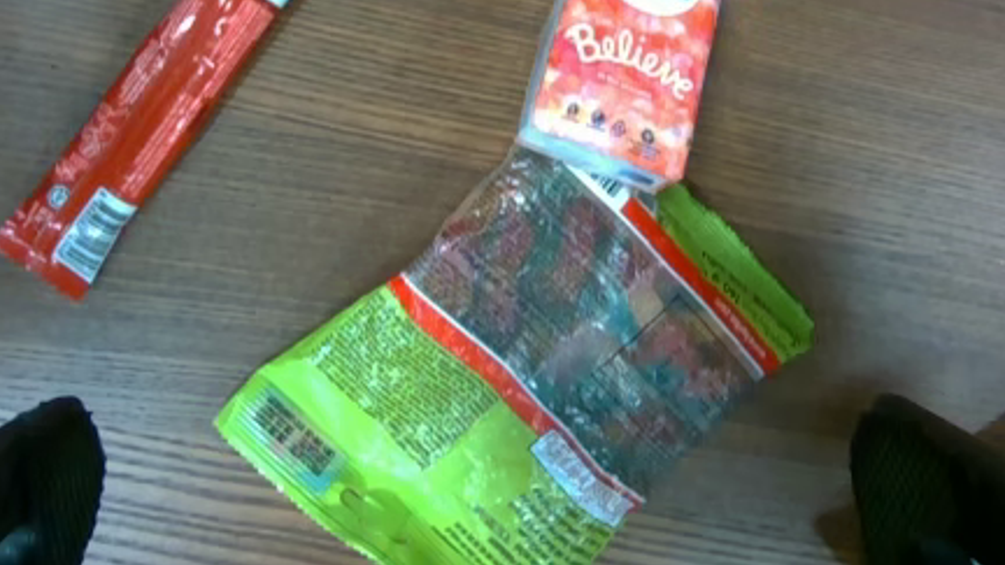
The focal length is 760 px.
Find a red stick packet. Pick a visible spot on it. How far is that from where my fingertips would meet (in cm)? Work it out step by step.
Where the fingertips would meet: at (475, 439), depth ≈ 9.5 cm
Red stick packet: at (56, 235), depth ≈ 25.1 cm
Ahead = object depth - fingertip depth = 25.1 - 9.5 = 15.6 cm
Right of the fingertips ≈ -14.1 cm
Down from the fingertips ≈ -1.2 cm
Distance = √(ahead² + right² + down²) = √(15.6² + (-14.1)² + (-1.2)²) = 21.1 cm
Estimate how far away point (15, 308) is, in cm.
25.9
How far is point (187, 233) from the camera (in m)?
0.263
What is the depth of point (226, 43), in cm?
24.6
